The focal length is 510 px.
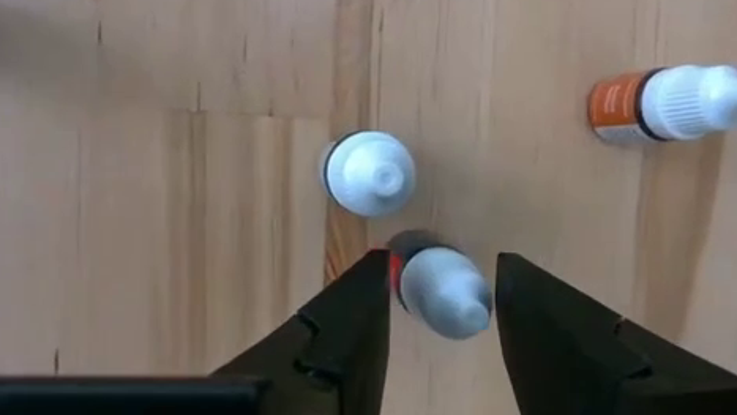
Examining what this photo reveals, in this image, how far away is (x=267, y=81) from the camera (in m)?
0.135

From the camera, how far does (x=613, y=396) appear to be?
2.37 inches

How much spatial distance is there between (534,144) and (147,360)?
0.398ft

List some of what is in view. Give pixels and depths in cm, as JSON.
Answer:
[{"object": "small red-labelled bottle", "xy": [434, 287], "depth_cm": 10.3}, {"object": "orange-labelled bottle", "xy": [673, 104], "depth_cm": 11.3}]

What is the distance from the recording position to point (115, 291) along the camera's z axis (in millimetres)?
135

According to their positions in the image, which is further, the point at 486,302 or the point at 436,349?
the point at 436,349

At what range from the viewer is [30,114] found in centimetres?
12.8

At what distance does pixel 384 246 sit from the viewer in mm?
144

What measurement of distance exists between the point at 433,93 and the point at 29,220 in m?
0.107

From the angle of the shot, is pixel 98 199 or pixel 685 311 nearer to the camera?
pixel 98 199

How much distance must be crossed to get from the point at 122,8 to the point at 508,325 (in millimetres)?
117

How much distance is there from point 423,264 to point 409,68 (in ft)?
0.195

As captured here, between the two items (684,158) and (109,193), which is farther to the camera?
(684,158)

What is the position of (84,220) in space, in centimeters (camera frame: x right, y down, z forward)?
(-7.0, 0.3, 13.2)

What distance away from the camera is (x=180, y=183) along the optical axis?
0.441 feet

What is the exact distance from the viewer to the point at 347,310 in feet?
0.252

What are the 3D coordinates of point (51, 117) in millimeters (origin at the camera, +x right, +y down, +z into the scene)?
(-77, -22, 129)

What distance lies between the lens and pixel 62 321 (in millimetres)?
134
